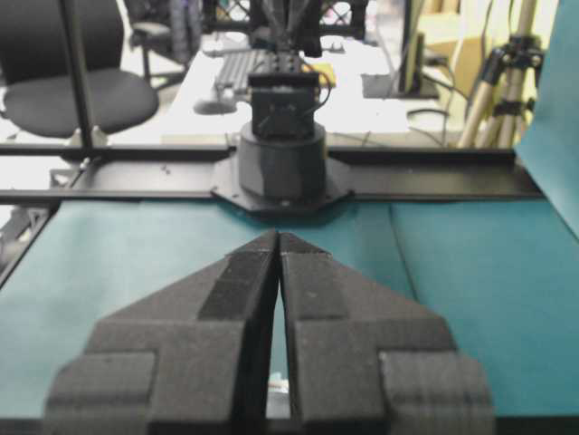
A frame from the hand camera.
From the viewpoint of this shot, is the surface at (123, 224) under 30 cm away? nope
Need to know the nearer one: the surface at (545, 300) or the surface at (109, 42). the surface at (545, 300)
What distance is the surface at (92, 391) from the camera at (cm)? ~7.9 cm
The surface at (315, 369) or the surface at (156, 241), farther from camera? the surface at (156, 241)
In this picture, how far from the camera is the surface at (505, 302) (cm)? ~61.9 cm
What's the length of the vector from the surface at (156, 241) to the surface at (545, 300) (cm)? ~44.6 cm
